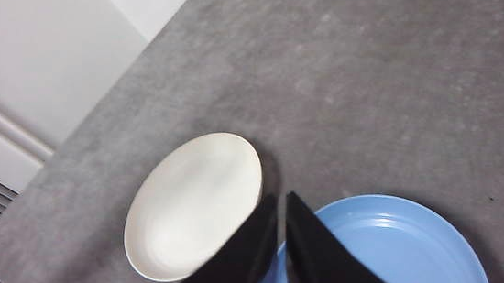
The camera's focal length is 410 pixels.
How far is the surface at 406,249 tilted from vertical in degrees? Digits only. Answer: 82
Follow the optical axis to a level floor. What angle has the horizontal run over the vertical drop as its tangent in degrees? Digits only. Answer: 48
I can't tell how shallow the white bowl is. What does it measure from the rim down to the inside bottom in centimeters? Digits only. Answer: 2.1
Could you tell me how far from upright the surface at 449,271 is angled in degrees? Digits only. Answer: 66
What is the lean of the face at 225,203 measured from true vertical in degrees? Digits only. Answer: 80
